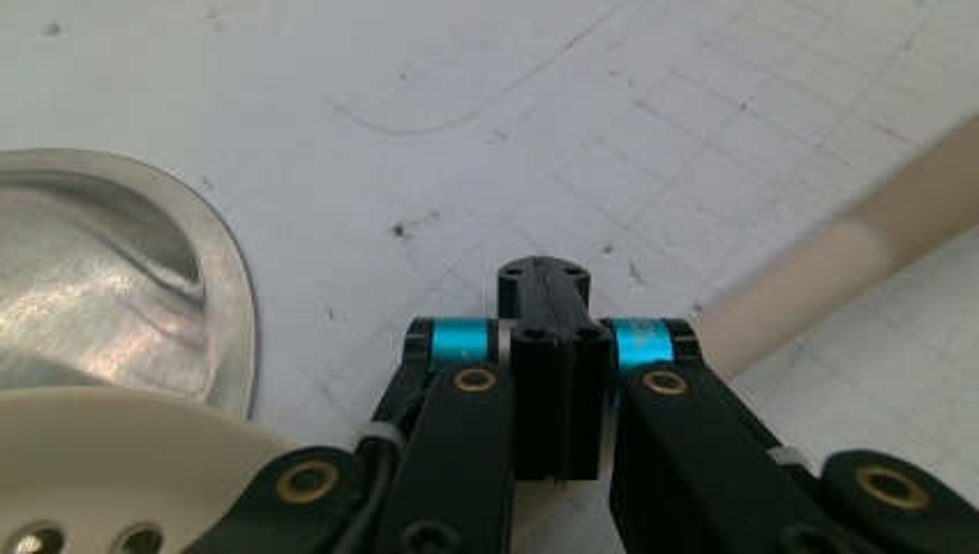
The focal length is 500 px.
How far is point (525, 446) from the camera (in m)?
0.07
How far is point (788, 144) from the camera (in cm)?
14.0
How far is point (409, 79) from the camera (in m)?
0.15
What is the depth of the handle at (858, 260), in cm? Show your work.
Physical size ≈ 1.8 cm
Edges: (831, 222), (874, 282)
Size in pixels = √((874 − 831)² + (282 − 222)²) = 74 px
Distance from the camera = focal length × physical size / size in pixels = 500 × 1.8 / 74 = 12.2 cm
